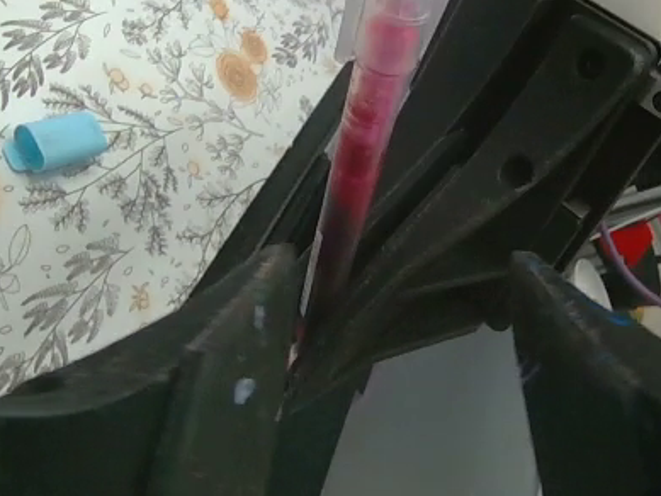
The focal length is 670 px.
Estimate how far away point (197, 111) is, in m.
0.43
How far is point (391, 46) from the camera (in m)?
0.11
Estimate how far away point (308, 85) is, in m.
0.56
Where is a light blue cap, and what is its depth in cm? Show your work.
Pixel: (63, 141)
Edge pixels: (49, 119), (60, 167)
Size in pixels = sqrt((60 - 49)**2 + (167 - 119)**2) = 49 px
Physical size ~ 2.4 cm
Depth = focal length * physical size / size in pixels = 670 * 2.4 / 49 = 32.8 cm
